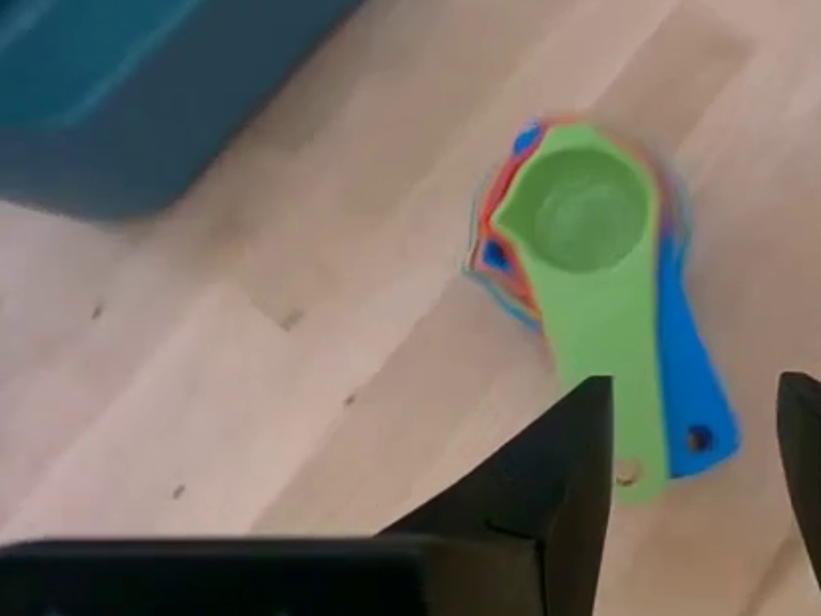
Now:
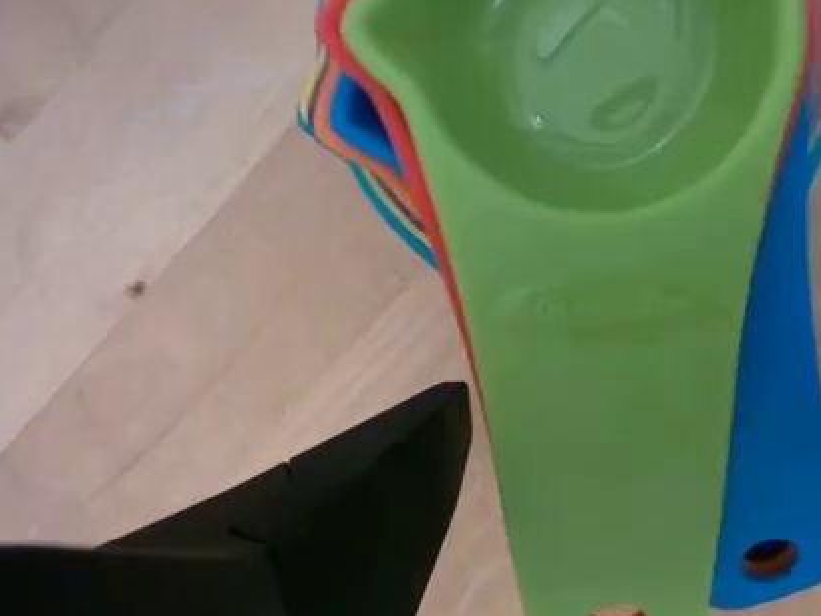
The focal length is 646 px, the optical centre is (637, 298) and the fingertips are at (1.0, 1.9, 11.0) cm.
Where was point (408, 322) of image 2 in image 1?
[498, 397]
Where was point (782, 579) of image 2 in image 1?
[707, 452]
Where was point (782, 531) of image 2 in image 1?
[701, 420]
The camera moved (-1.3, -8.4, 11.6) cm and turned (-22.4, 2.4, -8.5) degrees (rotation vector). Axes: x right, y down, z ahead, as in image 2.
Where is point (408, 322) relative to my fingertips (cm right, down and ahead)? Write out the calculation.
In image 1: (498, 397)
Lens distortion: small
Corrected for the turn = (498, 397) rotated by (22.4, -2.4, 8.5) degrees = (471, 116)
Shift in y = 116 - 322 = -206 px
Pixels from centre = 116 - 298 = -182 px
Depth = (focal length * move down - pixels from centre * move ahead) / shift = (646 * (-8.4) - (-182) * 11.6) / (-206) = (-5426.4 - (-2111.2)) / (-206) = -3315.2 / (-206) = 16.1 cm
Right of the camera = (x - centre x) * depth / focal length = (408 - 637) * 16.1 / 646 = -5.7 cm
Down from the camera = (y - centre y) * depth / focal length = (322 - 298) * 16.1 / 646 = 0.6 cm
From the fingertips = (right, down, depth) - fingertips = (-5.7, 0.6, 16.1) - (1.0, 1.9, 11.0) = (-6.7, -1.3, 5.1) cm
Would the fingertips close on that exact spot? no
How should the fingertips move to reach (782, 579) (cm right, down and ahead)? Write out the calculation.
In image 1: (707, 452)
Lens distortion: small
Corrected for the turn = (707, 452) rotated by (22.4, -2.4, 8.5) degrees = (674, 203)
Shift in y = 203 - 579 = -376 px
Pixels from centre = 203 - 298 = -95 px
Depth = (focal length * move down - pixels from centre * move ahead) / shift = (646 * (-8.4) - (-95) * 11.6) / (-376) = (-5426.4 - (-1102)) / (-376) = -4324.4 / (-376) = 11.5 cm
Right of the camera = (x - centre x) * depth / focal length = (782 - 637) * 11.5 / 646 = 2.6 cm
Down from the camera = (y - centre y) * depth / focal length = (579 - 298) * 11.5 / 646 = 5.0 cm
From the fingertips = (right, down, depth) - fingertips = (2.6, 5.0, 11.5) - (1.0, 1.9, 11.0) = (1.6, 3.1, 0.5) cm
Would the fingertips close on that exact spot? no
